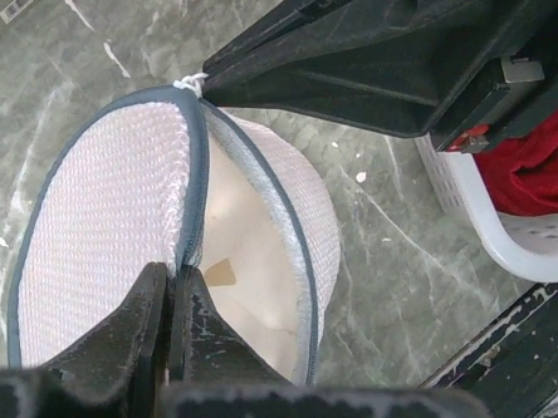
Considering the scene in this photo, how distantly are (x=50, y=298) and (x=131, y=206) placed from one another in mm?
64

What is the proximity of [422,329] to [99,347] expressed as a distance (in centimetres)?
33.0

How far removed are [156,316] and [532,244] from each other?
263 millimetres

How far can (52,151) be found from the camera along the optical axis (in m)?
0.35

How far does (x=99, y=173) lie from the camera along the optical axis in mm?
203

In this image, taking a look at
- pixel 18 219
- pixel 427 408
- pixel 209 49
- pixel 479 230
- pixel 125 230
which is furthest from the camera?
pixel 209 49

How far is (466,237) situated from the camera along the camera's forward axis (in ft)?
1.30

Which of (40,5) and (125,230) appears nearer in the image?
(125,230)

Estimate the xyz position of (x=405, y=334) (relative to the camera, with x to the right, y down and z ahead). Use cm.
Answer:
(8.4, 8.5, 38.2)

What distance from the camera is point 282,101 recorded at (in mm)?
196

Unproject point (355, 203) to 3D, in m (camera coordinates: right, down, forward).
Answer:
(0.051, -0.003, 0.385)

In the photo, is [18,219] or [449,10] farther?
[18,219]

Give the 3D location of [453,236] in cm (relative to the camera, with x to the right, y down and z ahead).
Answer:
(11.8, 1.9, 39.6)

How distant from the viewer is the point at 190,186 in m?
0.16

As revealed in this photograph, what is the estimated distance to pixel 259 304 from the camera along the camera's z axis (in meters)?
0.18

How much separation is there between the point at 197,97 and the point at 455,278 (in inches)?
10.49

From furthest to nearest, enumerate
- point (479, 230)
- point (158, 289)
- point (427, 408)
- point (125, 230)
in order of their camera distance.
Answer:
point (479, 230), point (125, 230), point (158, 289), point (427, 408)

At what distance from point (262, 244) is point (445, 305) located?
0.788ft

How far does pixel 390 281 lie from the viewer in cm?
38.4

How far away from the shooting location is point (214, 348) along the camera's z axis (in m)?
0.09

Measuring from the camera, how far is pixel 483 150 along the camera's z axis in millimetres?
195

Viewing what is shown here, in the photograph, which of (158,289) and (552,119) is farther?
(552,119)
